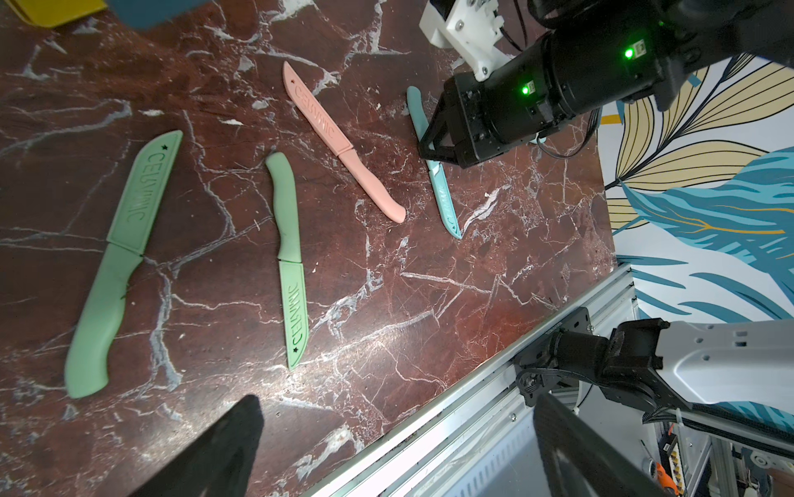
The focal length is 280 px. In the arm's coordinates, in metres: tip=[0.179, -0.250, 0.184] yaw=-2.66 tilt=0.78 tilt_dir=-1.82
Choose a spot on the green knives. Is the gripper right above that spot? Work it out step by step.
Green knives: pixel (290, 258)
Where the gripper would land: (287, 326)
Error right in the picture ~ 0.000 m
Error up in the picture ~ 0.053 m
Picture right, in the arm's axes = (cos(yaw), sin(yaw)) = (cos(-2.66), sin(-2.66)) = (-0.886, -0.463)
Picture up, in the arm's axes = (-sin(yaw), cos(yaw)) = (0.463, -0.886)
Move = error right * picture right + error up * picture up = 0.000 * (-0.886, -0.463) + 0.053 * (0.463, -0.886) = (0.025, -0.047) m
New position = tip + move = (0.179, -0.250) + (0.025, -0.047) = (0.204, -0.297) m
Length of the move = sqrt(0.025**2 + (-0.047)**2) = 0.053 m
Lined up (within 0.02 m)? 0.053 >= 0.02, so no
